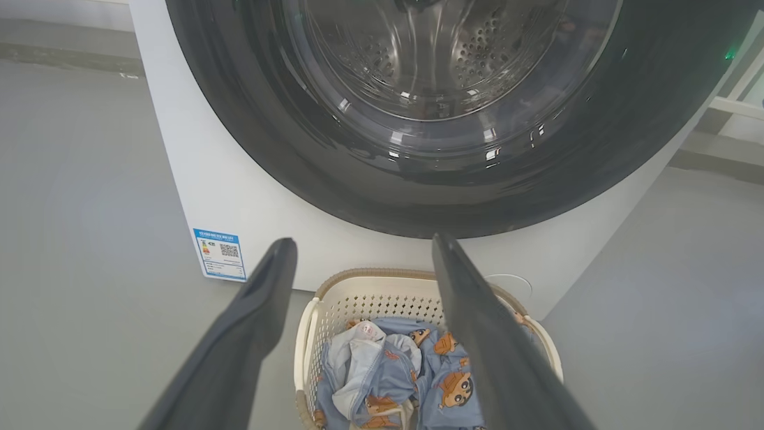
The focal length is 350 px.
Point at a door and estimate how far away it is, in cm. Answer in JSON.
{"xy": [241, 114], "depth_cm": 34.0}
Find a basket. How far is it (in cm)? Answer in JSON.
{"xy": [375, 274], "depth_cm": 47.5}
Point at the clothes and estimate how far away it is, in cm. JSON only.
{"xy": [410, 387], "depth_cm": 42.8}
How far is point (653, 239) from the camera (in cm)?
79.9
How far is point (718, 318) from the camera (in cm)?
63.5
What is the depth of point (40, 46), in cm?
104.1
